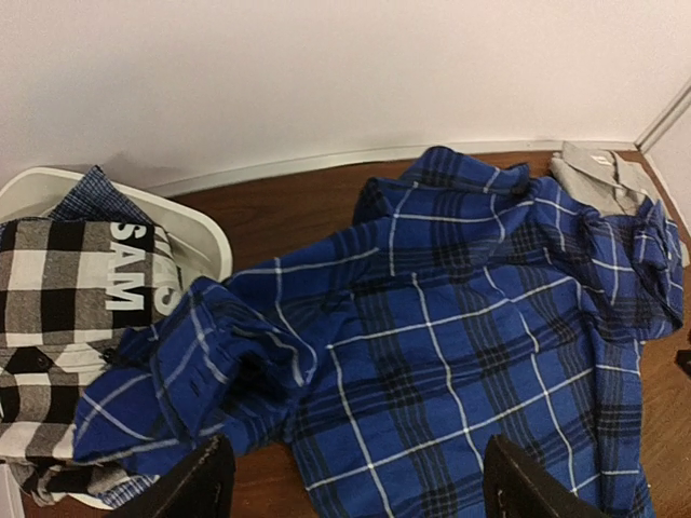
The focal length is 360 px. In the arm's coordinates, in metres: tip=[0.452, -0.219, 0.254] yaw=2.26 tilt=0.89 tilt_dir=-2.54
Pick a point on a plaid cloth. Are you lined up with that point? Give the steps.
Plaid cloth: pixel (481, 307)
Where the gripper would land if it went straight down: (329, 444)
Gap right in the picture ≈ 0.155 m
Gap up in the picture ≈ 0.136 m
Picture right, in the arm's axes = (cos(yaw), sin(yaw)) = (cos(2.26), sin(2.26)) = (-0.636, 0.772)
Picture up, in the arm's axes = (-sin(yaw), cos(yaw)) = (-0.772, -0.636)
Move = gap right × picture right + gap up × picture up = 0.155 × (-0.636, 0.772) + 0.136 × (-0.772, -0.636) = (-0.204, 0.033) m
Target = tip + move = (0.452, -0.219) + (-0.204, 0.033) = (0.248, -0.186) m
Length of the move = √((-0.204)² + 0.033²) = 0.207 m
Lined up (within 0.02 m)? 0.207 ≥ 0.02, so no
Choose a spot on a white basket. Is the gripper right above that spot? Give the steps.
White basket: pixel (190, 253)
Where the gripper would land if it went straight down: (329, 444)
Gap right in the picture ≈ -0.153 m
Gap up in the picture ≈ 0.179 m
Picture right, in the arm's axes = (cos(yaw), sin(yaw)) = (cos(2.26), sin(2.26)) = (-0.636, 0.772)
Picture up, in the arm's axes = (-sin(yaw), cos(yaw)) = (-0.772, -0.636)
Move = gap right × picture right + gap up × picture up = -0.153 × (-0.636, 0.772) + 0.179 × (-0.772, -0.636) = (-0.041, -0.232) m
Target = tip + move = (0.452, -0.219) + (-0.041, -0.232) = (0.411, -0.451) m
Length of the move = √((-0.041)² + (-0.232)²) = 0.236 m
Lined up (within 0.02 m)? 0.236 ≥ 0.02, so no
